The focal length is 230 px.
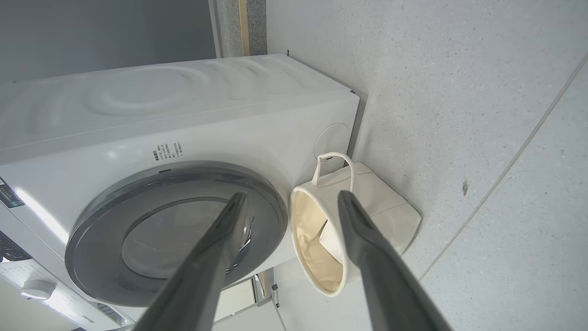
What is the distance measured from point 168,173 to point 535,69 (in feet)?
1.88

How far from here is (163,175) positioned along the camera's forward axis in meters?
0.40

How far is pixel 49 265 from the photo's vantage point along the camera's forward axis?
1.464 feet

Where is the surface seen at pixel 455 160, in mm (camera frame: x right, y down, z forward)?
(298, -42, 410)

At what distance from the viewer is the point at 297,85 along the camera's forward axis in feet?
1.98

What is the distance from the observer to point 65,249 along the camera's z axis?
0.40 meters

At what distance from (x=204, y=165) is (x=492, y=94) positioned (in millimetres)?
498

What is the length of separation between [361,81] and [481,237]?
0.43 meters

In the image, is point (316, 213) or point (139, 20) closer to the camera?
point (316, 213)

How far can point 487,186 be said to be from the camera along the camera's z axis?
36.8 centimetres

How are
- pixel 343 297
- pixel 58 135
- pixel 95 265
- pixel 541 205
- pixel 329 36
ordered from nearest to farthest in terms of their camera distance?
pixel 541 205
pixel 58 135
pixel 95 265
pixel 329 36
pixel 343 297

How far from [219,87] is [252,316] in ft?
7.47

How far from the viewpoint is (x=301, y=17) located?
72.2 cm

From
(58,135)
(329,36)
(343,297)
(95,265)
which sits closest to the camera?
(58,135)

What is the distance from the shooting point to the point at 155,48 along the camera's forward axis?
3.588ft

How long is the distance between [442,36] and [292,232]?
1.916ft

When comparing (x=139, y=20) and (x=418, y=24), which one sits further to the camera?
(x=139, y=20)

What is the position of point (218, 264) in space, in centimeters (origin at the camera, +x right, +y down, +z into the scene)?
(-2.5, 2.7, 7.6)

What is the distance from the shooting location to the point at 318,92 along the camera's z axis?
1.851 ft

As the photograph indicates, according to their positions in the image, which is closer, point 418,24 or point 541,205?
point 541,205

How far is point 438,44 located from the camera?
38.2 cm

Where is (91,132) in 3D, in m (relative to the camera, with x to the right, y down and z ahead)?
(-0.345, -0.087, 0.379)

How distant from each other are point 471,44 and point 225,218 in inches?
17.86
